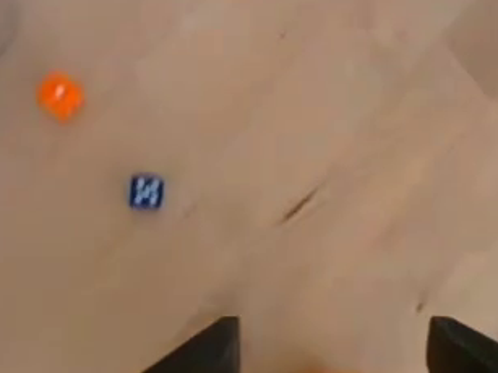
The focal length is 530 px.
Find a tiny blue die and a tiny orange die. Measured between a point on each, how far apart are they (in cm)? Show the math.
Tiny blue die: at (146, 192), depth ~ 24.1 cm
Tiny orange die: at (57, 96), depth ~ 22.6 cm
Difference in the image plane ~ 5.3 cm
Depth difference = 24.1 - 22.6 = 1.5 cm
Straight-line distance = sqrt(difference in the image plane**2 + depth difference**2) = sqrt(5.3**2 + 1.5**2) = 5.5 cm
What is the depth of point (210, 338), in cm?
9.4
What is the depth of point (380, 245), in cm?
29.5
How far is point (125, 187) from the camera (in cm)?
24.1
